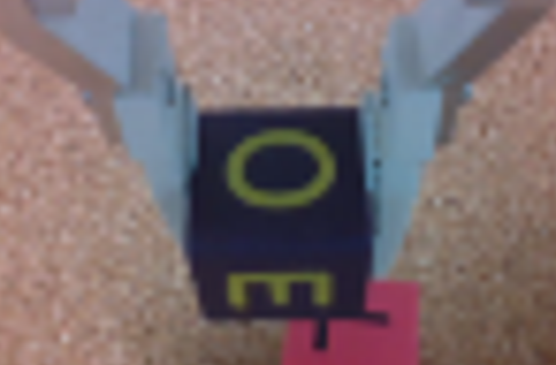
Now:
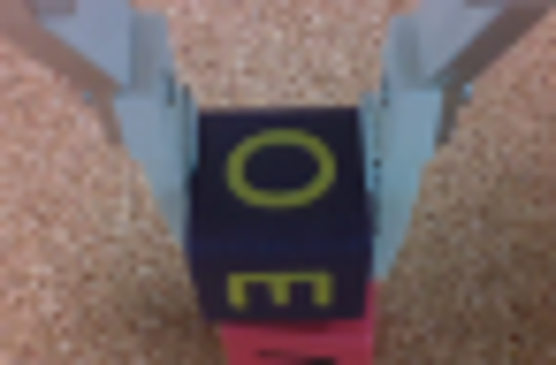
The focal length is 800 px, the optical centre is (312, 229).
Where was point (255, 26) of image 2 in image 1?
[292, 87]
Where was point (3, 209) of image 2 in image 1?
[70, 263]
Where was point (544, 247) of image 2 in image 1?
out of view
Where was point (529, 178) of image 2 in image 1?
[549, 232]
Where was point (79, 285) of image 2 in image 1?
[142, 334]
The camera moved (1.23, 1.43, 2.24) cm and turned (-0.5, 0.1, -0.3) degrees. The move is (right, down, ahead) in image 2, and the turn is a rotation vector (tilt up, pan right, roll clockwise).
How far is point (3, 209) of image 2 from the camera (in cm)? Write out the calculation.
Match in image 1: (70, 263)
Lens distortion: small
Corrected for the turn = (70, 263) rotated by (0.5, -0.1, 0.3) degrees = (68, 255)
Parallax in x = 68 - 3 = 65 px
Pixels from centre = 68 - 312 = -244 px
Depth = (focal length * move right - pixels from centre * move ahead) / parallax = (800 * 1.23 - (-244) * 2.24) / 65 = (984 - (-546.56)) / 65 = 1530.56 / 65 = 23.5 cm
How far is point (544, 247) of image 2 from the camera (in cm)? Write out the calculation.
Match in image 1: out of view, so can't triangulate
Depth ≈ 23.1 cm
